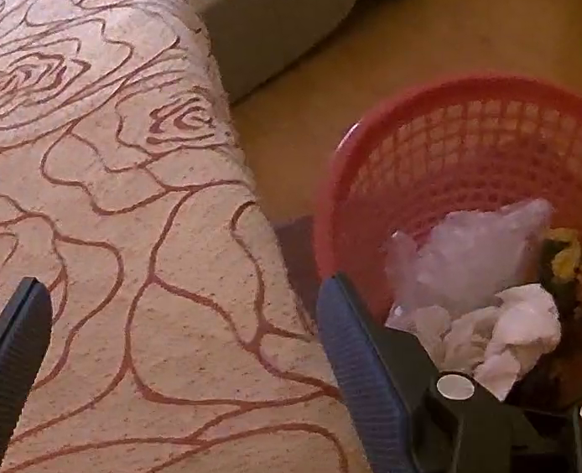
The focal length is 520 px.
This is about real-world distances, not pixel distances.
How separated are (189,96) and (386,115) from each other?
10.8 centimetres

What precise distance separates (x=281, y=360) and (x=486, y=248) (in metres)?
0.20

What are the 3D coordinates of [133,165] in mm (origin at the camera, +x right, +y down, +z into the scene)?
(-65, -29, 205)

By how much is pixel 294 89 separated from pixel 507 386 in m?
0.95

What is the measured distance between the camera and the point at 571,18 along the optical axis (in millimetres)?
1164

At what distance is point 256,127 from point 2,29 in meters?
0.78

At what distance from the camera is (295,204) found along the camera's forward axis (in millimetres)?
946

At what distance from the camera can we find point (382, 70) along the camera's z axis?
3.659ft

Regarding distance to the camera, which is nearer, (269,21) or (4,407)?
(4,407)

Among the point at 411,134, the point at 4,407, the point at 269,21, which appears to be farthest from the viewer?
the point at 269,21

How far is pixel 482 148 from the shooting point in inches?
11.97

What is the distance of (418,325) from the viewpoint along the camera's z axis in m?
0.29

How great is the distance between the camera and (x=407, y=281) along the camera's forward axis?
31.9cm

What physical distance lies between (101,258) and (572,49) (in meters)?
1.29

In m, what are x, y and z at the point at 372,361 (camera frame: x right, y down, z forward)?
(0.015, 0.023, 0.091)

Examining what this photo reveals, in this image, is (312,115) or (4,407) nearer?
(4,407)

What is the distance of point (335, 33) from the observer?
1196 millimetres

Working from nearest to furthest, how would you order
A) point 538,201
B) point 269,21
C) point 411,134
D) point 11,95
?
point 11,95 < point 411,134 < point 538,201 < point 269,21

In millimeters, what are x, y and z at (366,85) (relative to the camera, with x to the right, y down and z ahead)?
(171, -322, 1093)

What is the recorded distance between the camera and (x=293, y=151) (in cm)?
101.5

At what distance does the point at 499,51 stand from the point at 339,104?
43.7 cm

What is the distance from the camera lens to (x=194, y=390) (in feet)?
0.50

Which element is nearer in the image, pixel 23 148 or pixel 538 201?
pixel 23 148
